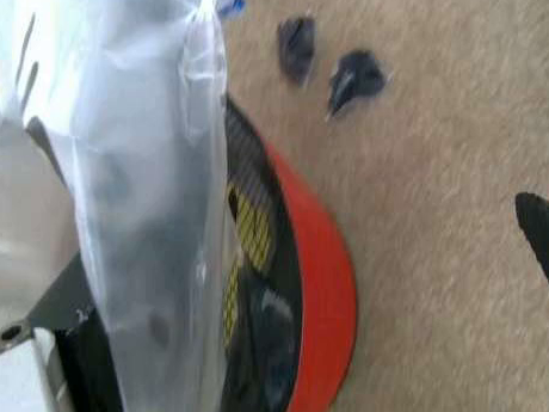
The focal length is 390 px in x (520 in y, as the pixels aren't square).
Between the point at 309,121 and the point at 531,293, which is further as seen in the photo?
the point at 309,121

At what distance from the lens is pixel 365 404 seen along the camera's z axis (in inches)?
12.73

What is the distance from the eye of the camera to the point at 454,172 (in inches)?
12.37

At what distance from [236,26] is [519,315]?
1.192 ft

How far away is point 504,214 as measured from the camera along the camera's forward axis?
0.291 metres

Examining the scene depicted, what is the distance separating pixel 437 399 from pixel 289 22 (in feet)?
1.031

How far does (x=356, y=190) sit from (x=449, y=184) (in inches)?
3.25

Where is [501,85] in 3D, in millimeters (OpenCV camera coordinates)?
(191, -76, 305)

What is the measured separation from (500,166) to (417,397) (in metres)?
0.156

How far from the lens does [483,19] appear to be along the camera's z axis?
1.049ft

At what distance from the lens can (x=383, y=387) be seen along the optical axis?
0.318 m

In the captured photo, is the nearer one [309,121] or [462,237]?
[462,237]

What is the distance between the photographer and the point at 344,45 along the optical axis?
1.262 ft

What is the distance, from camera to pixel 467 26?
12.84 inches

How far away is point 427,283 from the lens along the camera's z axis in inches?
12.29

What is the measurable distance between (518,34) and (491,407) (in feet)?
0.751

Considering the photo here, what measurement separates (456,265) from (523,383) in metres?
0.079

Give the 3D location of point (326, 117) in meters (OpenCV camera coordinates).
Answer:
(0.053, -0.066, 0.383)

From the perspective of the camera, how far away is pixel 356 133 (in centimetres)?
36.4

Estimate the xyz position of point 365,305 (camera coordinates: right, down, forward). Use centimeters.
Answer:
(8.1, 6.5, 33.5)

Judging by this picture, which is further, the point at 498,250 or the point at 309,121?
the point at 309,121
